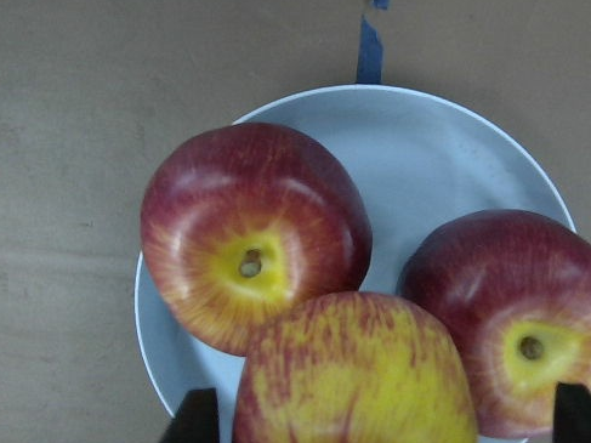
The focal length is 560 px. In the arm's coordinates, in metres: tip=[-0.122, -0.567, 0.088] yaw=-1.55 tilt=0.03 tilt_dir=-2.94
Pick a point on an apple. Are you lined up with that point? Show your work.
Apple: pixel (256, 227)
Where the gripper would land: (368, 302)
Gap right in the image ≈ -0.036 m
Gap up in the image ≈ 0.049 m
Image right, in the arm's axes = (cos(yaw), sin(yaw)) = (cos(-1.55), sin(-1.55)) = (0.021, -1.000)
Image up, in the arm's axes = (-sin(yaw), cos(yaw)) = (1.000, 0.021)
Move = gap right × image right + gap up × image up = -0.036 × (0.021, -1.000) + 0.049 × (1.000, 0.021) = (0.048, 0.037) m
Goal = tip + move = (-0.122, -0.567) + (0.048, 0.037) = (-0.074, -0.530) m
Distance to move = √(0.048² + 0.037²) = 0.061 m
Lined up (within 0.02 m)? 0.061 ≥ 0.02, so no
